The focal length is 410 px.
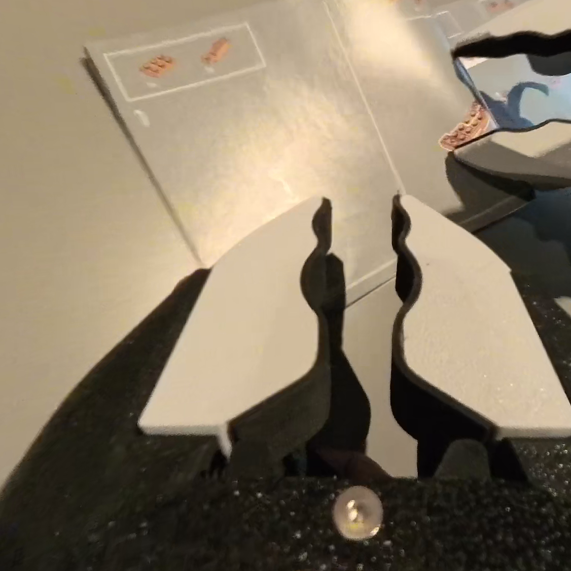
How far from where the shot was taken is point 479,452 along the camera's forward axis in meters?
0.058

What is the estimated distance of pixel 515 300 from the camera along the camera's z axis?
0.257 feet

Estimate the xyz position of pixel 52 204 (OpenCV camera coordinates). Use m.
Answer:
(-0.070, -0.027, 0.143)

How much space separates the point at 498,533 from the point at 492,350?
0.031 metres

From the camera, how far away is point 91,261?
5.64 inches

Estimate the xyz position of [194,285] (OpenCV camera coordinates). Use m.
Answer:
(-0.018, -0.001, 0.095)

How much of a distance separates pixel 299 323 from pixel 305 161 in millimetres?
110

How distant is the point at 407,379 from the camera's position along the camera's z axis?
69mm

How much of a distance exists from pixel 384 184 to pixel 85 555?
0.162 meters

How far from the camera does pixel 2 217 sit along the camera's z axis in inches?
5.46

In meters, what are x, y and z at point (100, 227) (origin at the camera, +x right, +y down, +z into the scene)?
(-0.057, -0.020, 0.146)

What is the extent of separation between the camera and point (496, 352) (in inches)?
2.76

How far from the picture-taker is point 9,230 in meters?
0.139

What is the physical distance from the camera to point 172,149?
0.158 meters

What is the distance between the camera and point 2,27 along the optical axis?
149 mm
